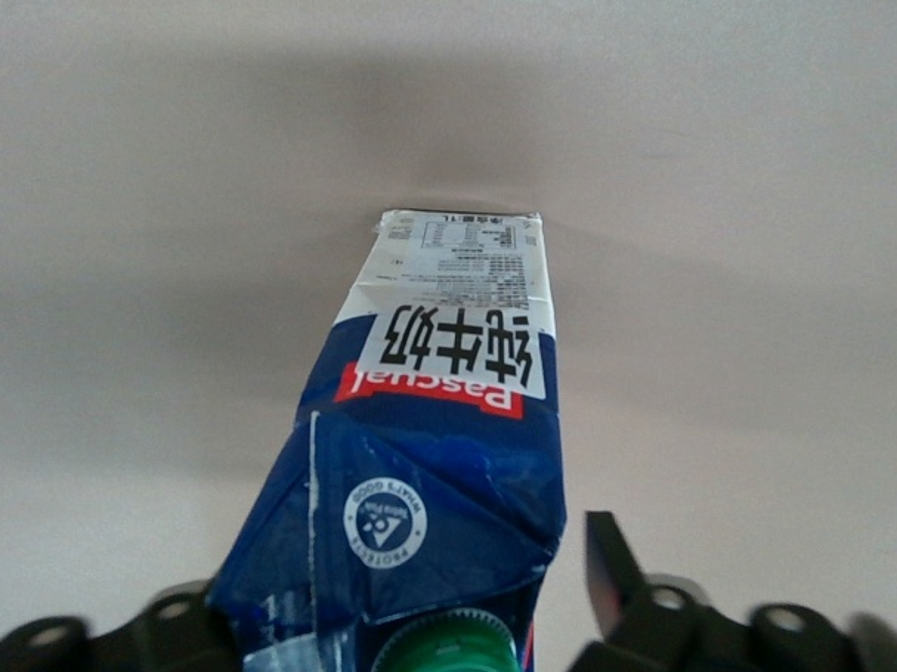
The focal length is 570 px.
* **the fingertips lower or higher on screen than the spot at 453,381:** Lower.
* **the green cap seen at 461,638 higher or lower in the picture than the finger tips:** Lower.
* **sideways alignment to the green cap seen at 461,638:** 0.3 inches right.
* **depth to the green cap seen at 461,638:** 4.1 inches.
